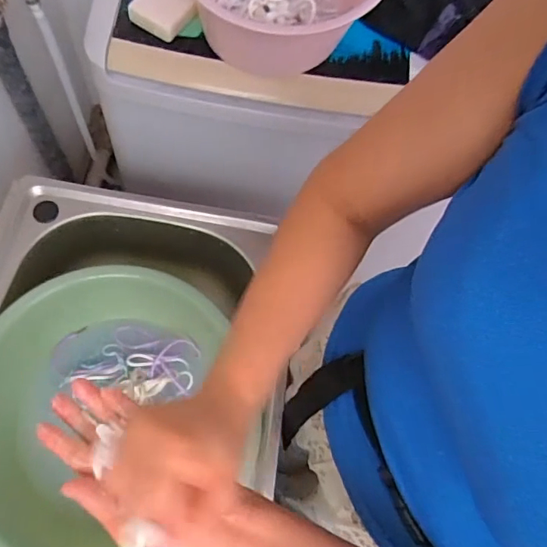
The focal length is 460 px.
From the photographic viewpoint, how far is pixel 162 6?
1.995 feet

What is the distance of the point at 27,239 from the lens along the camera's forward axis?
63.5 cm

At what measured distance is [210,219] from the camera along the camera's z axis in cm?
69.2

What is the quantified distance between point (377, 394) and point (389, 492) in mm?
73

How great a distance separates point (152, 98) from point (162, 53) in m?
0.063

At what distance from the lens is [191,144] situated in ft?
2.365

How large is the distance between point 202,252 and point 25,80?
53.5 centimetres

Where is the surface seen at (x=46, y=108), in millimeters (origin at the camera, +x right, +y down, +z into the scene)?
(-508, -371, 950)

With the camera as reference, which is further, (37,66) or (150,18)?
(37,66)

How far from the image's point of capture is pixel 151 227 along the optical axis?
69.9 cm

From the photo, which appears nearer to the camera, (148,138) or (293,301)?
(293,301)

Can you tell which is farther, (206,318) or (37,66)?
(37,66)

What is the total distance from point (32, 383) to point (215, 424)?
42.3 cm

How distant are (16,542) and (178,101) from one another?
1.960 feet

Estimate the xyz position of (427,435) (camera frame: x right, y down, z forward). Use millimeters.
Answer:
(104, 113, 352)

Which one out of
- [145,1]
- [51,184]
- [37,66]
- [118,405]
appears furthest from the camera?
[37,66]

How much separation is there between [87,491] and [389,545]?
0.249m

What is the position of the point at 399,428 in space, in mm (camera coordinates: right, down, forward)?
(92, 117, 378)

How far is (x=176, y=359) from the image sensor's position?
703 millimetres

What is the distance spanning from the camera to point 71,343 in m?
0.682

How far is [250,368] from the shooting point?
36.0 centimetres

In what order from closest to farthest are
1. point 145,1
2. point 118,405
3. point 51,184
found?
1. point 118,405
2. point 145,1
3. point 51,184

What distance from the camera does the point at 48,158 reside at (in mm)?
1022
